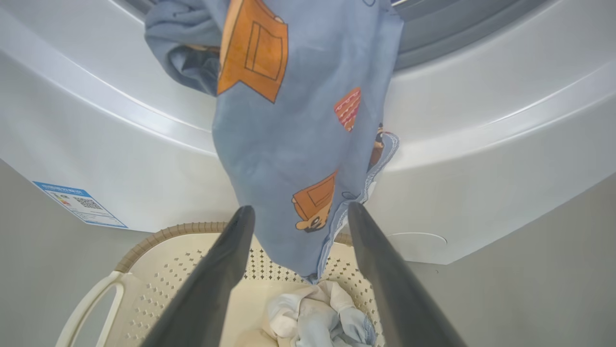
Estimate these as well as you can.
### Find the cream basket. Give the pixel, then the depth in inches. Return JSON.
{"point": [158, 270], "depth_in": 10.0}

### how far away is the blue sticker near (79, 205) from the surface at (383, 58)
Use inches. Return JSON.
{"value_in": 15.2}

